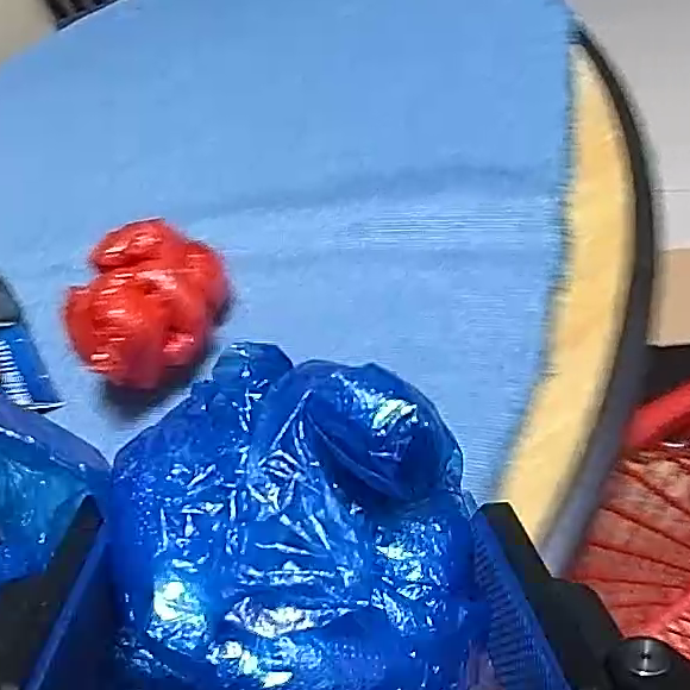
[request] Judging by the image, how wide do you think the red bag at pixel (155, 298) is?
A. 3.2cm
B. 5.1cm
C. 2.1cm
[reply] B
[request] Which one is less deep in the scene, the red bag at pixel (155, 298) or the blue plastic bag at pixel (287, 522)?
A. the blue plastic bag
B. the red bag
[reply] A
